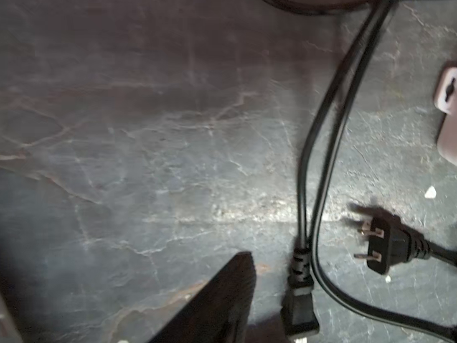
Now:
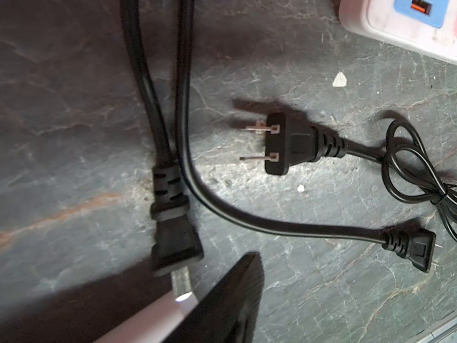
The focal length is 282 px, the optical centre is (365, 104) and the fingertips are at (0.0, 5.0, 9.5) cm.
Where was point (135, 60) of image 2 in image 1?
[299, 175]
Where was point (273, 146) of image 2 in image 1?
[377, 247]
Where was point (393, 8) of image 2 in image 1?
out of view
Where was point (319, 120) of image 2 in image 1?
[410, 224]
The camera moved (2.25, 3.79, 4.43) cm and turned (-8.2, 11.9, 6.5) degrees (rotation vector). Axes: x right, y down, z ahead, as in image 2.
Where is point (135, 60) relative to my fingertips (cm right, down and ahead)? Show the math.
Match in image 1: (299, 175)
Lens distortion: small
With the camera's turn undone = (299, 175) rotated by (8.2, -11.9, -6.5) degrees = (243, 147)
Shift in x = 243 − 135 = 108 px
Pixels from centre = 243 − 365 = -122 px
Depth = (focal length × move right − pixels from centre × move ahead) ÷ shift = (282 × 2.25 − (-122) × 4.43) ÷ 108 = (634.5 − (-540.46)) ÷ 108 = 1174.96 ÷ 108 = 10.9 cm
Right of the camera = (x − centre x) × depth ÷ focal length = (135 − 365) × 10.9 ÷ 282 = -8.9 cm
Down from the camera = (y − centre y) × depth ÷ focal length = (60 − 104) × 10.9 ÷ 282 = -1.7 cm
Offset = (right, down, depth) − fingertips = (-8.9, -1.7, 10.9) − (0.0, 5.0, 9.5) = (-8.9, -6.7, 1.4) cm
Is that point where the fingertips would close? no
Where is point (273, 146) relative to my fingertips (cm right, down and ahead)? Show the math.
Match in image 1: (377, 247)
Lens distortion: small
With the camera's turn undone = (377, 247) rotated by (8.2, -11.9, -6.5) degrees = (332, 201)
Shift in x = 332 − 273 = 59 px
Pixels from centre = 332 − 365 = -33 px
Depth = (focal length × move right − pixels from centre × move ahead) ÷ shift = (282 × 2.25 − (-33) × 4.43) ÷ 59 = (634.5 − (-146.19)) ÷ 59 = 780.69 ÷ 59 = 13.2 cm
Right of the camera = (x − centre x) × depth ÷ focal length = (273 − 365) × 13.2 ÷ 282 = -4.3 cm
Down from the camera = (y − centre y) × depth ÷ focal length = (146 − 104) × 13.2 ÷ 282 = 2.0 cm
Offset = (right, down, depth) − fingertips = (-4.3, 2.0, 13.2) − (0.0, 5.0, 9.5) = (-4.3, -3.0, 3.7) cm
Is that point where the fingertips would close? no
